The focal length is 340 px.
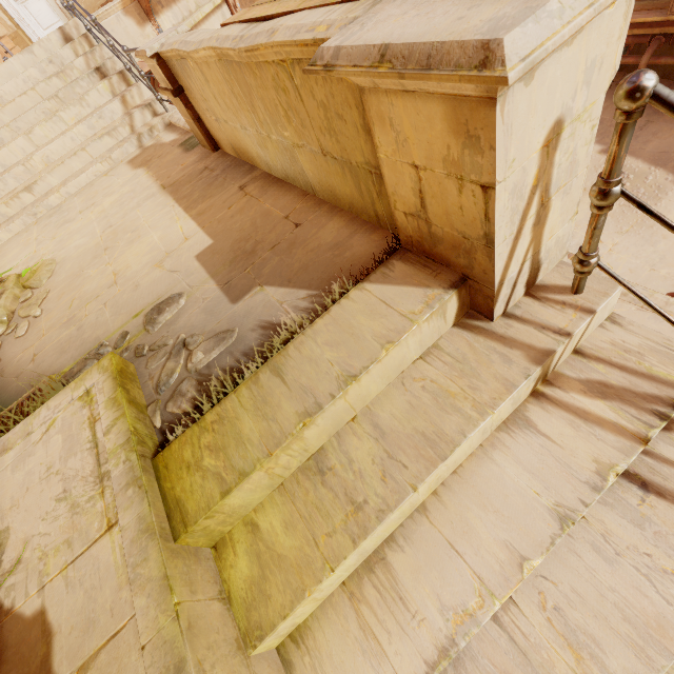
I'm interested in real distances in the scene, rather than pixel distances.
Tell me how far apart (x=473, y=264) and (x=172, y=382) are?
1.97 metres

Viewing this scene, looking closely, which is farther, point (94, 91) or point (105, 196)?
point (94, 91)

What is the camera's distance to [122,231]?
160 inches

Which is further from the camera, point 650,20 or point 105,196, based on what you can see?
point 650,20

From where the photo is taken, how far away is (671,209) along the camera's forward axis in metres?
7.14

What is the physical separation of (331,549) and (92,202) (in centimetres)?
604

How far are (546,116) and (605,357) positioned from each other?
1234mm

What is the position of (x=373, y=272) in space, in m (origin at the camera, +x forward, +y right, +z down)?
(1.99, 0.21, -0.38)

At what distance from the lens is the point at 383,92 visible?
129 cm

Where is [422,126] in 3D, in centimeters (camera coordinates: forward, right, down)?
(126, 32, -78)

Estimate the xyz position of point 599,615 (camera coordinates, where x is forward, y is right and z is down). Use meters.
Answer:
(1.39, 1.09, 1.15)

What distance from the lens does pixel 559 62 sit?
40.8 inches

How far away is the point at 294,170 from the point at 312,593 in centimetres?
296

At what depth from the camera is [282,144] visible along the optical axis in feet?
9.01

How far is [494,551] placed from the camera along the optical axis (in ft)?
4.77

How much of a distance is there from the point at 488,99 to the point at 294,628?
2.20 meters

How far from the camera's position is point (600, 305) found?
1.66 meters

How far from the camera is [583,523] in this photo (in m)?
1.57

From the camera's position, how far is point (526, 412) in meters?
1.72

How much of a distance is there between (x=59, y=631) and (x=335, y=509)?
120 cm

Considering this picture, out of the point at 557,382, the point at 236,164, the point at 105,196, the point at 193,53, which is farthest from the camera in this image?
the point at 105,196

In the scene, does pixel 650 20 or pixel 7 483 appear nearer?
pixel 7 483

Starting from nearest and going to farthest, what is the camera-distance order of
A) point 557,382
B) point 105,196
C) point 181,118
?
point 557,382
point 105,196
point 181,118
